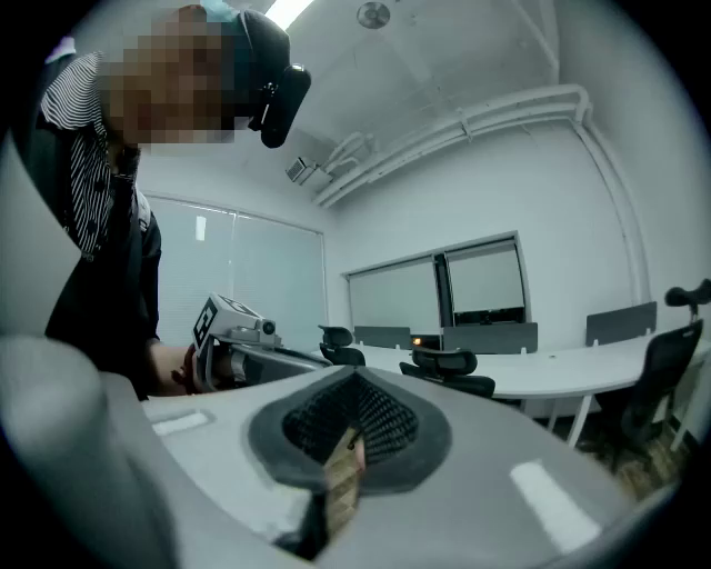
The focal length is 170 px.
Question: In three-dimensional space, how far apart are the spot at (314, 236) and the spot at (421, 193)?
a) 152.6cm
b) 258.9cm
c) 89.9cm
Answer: a

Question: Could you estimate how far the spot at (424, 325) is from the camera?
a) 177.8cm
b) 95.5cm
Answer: a

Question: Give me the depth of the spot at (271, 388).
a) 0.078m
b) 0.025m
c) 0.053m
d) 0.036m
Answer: a

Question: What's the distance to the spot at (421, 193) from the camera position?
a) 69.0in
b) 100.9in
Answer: a

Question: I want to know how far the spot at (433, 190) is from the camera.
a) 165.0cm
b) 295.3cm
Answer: a

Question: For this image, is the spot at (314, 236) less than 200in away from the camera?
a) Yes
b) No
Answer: a

